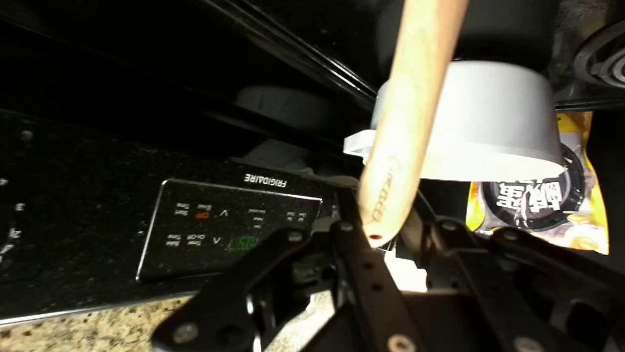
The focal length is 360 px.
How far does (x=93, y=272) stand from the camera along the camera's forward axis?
27.1cm

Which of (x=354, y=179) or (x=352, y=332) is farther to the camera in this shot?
(x=354, y=179)

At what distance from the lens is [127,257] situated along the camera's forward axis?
288 mm

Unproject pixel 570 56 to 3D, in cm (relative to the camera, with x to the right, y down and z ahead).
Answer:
(28.3, -13.3, 39.8)

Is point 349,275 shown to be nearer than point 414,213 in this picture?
Yes

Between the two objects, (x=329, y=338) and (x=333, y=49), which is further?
(x=333, y=49)

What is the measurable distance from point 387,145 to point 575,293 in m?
0.08

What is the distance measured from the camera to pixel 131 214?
11.04 inches

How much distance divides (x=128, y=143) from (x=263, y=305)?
21.5 centimetres

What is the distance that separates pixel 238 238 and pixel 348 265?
299 mm

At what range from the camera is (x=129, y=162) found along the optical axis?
0.27 meters

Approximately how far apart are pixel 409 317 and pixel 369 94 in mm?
506

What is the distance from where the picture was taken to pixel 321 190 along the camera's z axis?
1.549ft

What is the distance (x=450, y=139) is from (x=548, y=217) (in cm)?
33.9

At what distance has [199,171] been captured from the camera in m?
0.32

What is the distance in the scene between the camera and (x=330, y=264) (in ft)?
0.40

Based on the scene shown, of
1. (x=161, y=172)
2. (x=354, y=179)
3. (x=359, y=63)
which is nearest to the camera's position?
(x=161, y=172)

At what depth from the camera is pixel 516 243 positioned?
115 millimetres

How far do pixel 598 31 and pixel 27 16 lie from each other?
18.66 inches

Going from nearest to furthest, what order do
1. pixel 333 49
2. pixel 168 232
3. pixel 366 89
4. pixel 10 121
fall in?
pixel 10 121 < pixel 168 232 < pixel 333 49 < pixel 366 89

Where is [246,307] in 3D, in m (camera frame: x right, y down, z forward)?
(-0.017, 0.033, 0.089)

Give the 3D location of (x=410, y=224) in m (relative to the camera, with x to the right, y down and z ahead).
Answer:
(0.041, 0.021, 0.153)

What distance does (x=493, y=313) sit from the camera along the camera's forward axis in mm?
78
